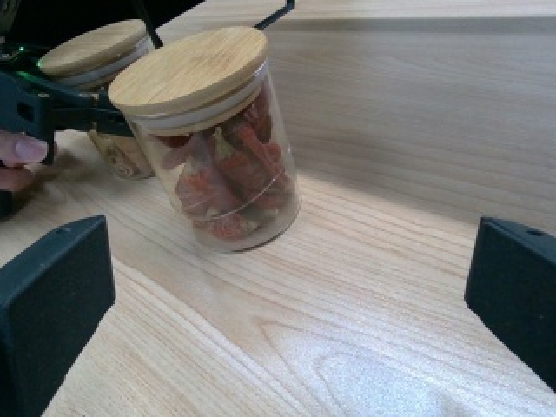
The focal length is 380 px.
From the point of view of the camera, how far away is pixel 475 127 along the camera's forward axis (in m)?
0.20

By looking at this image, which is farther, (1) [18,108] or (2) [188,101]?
(1) [18,108]

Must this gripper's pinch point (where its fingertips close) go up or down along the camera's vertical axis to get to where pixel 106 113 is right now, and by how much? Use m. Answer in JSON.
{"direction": "up", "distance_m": 0.062}

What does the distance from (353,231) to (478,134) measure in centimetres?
8.7

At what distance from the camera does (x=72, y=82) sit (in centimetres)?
21.4

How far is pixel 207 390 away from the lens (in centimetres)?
13.0

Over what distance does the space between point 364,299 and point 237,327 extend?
0.162ft

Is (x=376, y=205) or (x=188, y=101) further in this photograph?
(x=376, y=205)

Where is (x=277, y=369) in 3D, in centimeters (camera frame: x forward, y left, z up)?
(13.1, 0.0, -5.6)

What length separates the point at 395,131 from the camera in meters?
0.21

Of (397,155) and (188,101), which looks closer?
(188,101)

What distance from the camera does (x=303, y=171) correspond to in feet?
0.68

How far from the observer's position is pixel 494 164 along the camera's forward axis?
178 mm

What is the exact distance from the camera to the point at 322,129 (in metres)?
0.23

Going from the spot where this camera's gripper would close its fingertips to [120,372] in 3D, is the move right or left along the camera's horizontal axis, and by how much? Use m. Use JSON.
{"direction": "left", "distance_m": 0.063}

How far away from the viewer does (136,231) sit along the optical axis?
0.670ft

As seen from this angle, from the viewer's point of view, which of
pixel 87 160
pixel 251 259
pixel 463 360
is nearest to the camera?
pixel 463 360

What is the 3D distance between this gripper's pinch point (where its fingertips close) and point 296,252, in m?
0.06

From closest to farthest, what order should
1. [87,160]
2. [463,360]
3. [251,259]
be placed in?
[463,360], [251,259], [87,160]

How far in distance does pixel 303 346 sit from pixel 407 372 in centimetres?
3.5

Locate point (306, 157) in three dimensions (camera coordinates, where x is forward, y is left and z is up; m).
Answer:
(0.216, -0.016, 0.029)

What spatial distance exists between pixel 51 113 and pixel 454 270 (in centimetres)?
21.1

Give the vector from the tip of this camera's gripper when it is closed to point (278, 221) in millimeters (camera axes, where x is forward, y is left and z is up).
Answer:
(59, 2, 1)

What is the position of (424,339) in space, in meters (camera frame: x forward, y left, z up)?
(0.127, -0.048, -0.043)

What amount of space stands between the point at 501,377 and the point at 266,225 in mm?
99

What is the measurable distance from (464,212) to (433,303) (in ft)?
0.15

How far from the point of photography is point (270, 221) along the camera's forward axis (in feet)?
0.56
